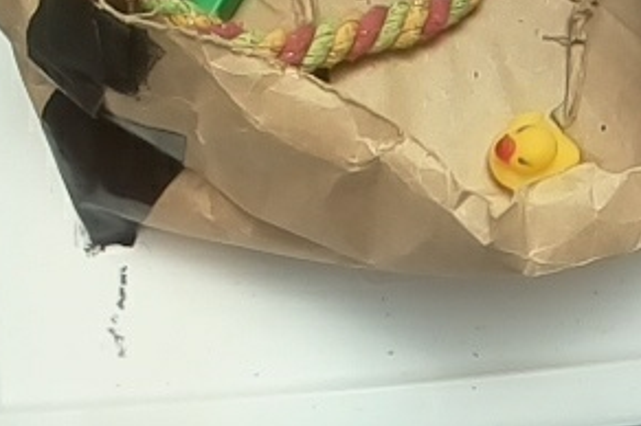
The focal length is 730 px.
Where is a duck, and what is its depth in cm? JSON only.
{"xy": [532, 150], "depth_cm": 26.8}
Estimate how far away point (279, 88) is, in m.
0.180
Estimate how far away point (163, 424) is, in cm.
28.5
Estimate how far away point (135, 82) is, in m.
0.191
